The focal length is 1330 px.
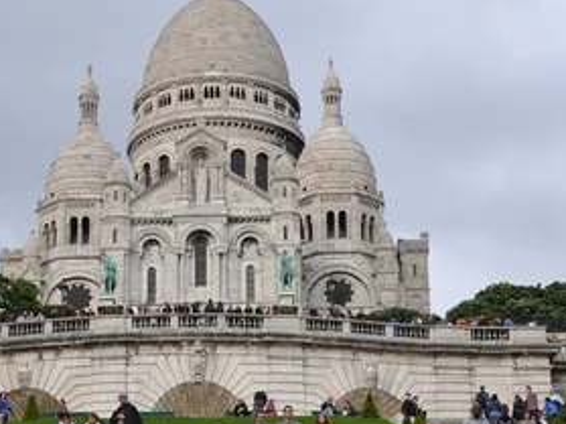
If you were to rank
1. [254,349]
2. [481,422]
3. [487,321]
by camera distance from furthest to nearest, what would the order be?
[487,321], [254,349], [481,422]

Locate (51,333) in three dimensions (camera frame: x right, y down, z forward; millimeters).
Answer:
(-7653, 4031, 43664)

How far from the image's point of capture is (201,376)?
42.3m

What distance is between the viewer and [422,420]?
31.1 meters

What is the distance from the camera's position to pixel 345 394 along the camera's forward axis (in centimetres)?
4393

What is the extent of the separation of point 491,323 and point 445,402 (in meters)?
6.18

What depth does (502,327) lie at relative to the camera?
47163 mm

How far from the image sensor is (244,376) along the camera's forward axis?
140 feet

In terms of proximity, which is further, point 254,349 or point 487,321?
point 487,321

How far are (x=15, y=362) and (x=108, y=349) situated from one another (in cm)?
363

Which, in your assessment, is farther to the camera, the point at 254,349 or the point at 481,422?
the point at 254,349

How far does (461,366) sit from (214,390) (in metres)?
9.13

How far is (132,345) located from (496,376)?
1267cm

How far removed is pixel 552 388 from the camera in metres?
47.6

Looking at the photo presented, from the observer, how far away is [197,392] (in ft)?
139

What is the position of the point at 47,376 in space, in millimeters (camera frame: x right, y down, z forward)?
(-7737, 5407, 43356)

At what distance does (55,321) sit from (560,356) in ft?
61.8

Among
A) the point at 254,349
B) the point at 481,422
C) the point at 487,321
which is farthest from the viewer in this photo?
the point at 487,321

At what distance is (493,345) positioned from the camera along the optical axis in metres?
46.2

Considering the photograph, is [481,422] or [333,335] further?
[333,335]

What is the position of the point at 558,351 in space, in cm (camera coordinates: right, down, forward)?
(1009, 513, 4925)

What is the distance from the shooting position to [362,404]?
44.5m

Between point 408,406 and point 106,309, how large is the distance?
62.4 ft
